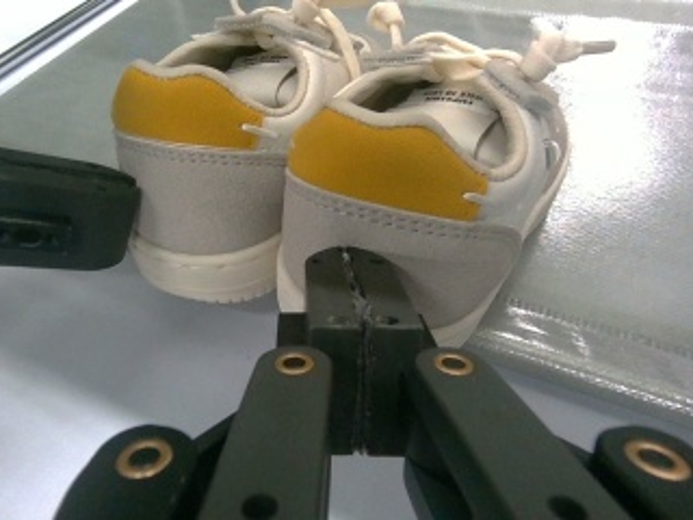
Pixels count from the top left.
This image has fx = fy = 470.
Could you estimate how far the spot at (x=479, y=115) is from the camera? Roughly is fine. It's 4 inches away.
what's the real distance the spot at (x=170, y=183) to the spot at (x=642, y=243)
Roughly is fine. Roughly 7 inches in a straight line.
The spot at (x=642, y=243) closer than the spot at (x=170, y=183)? No.
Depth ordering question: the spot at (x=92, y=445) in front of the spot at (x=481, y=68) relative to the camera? No.
